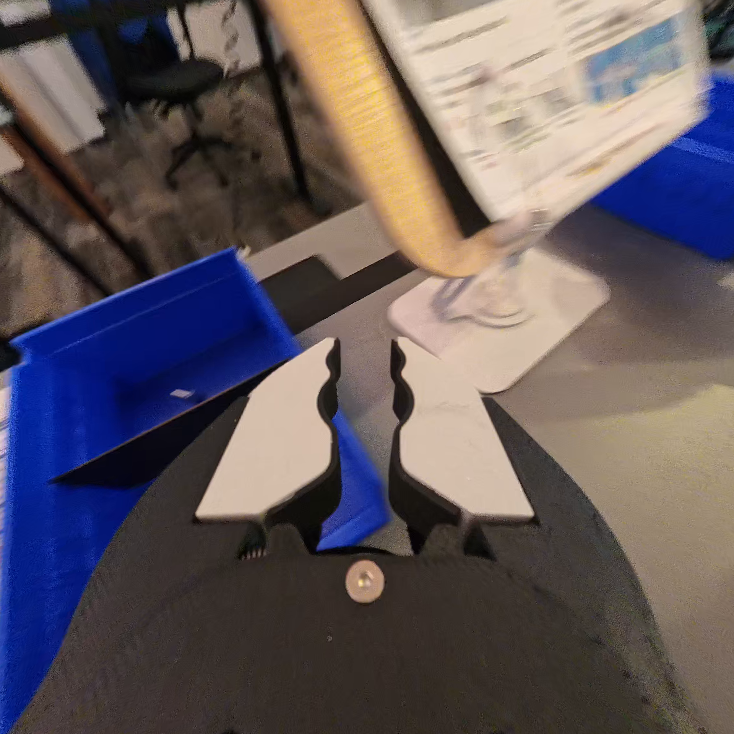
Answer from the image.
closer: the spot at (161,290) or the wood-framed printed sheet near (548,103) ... wood-framed printed sheet near (548,103)
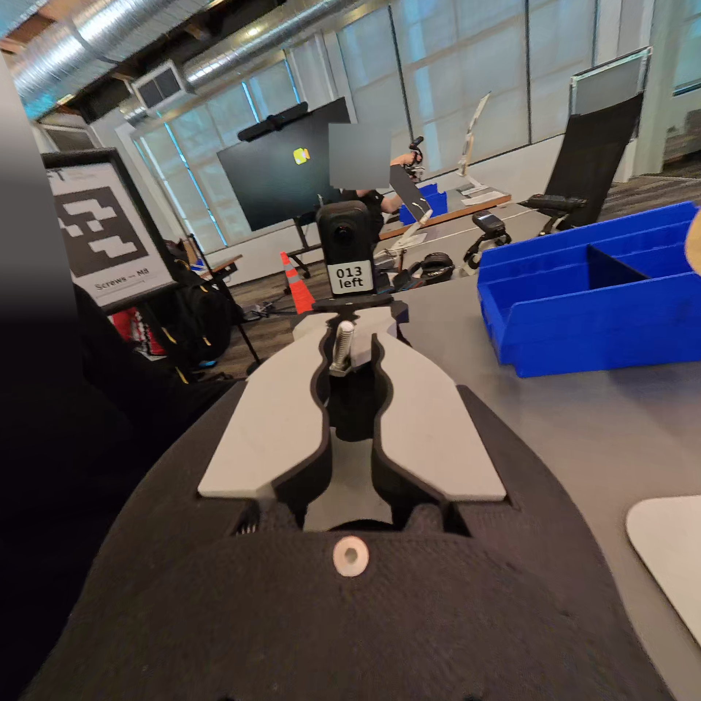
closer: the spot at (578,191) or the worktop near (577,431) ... worktop near (577,431)
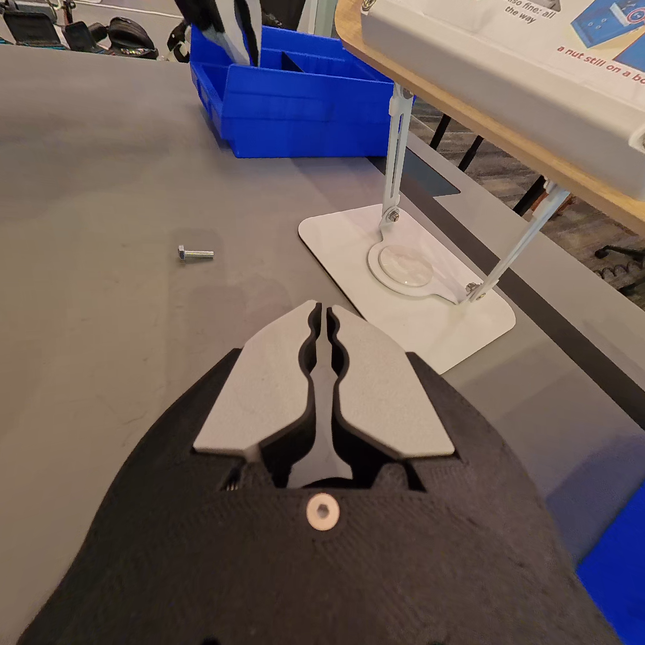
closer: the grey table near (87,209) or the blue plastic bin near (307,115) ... grey table
